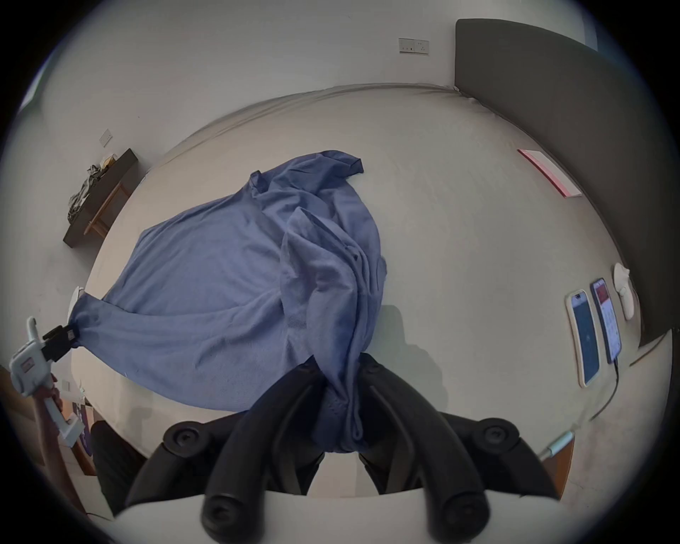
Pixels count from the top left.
(1) I want to know how far the spot at [192, 261] is from the camera. (Unit: centimeters) Roughly is fine. Format: JSON
Solution: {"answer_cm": 27}
(2) How far are the spot at [483, 198] and the spot at [373, 161] from each other? (Unit: centimeters) Roughly is fine. Format: JSON
Solution: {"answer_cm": 23}
(3) camera distance: the spot at [265, 160] less than the spot at [483, 198]? Format: JSON
Solution: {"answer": false}
(4) I'm wondering how far the spot at [265, 160] is from the spot at [399, 407]. (Unit: centimeters) Roughly is fine. Format: JSON
Solution: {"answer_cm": 54}
(5) Tell me the distance from the camera to the spot at [398, 146]. (Unit: centimeters) Roughly is fine. Format: JSON
Solution: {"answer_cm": 38}
(6) What's the distance from my viewpoint to the spot at [373, 161]? (Unit: centimeters) Roughly is fine. Format: JSON
Solution: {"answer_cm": 36}
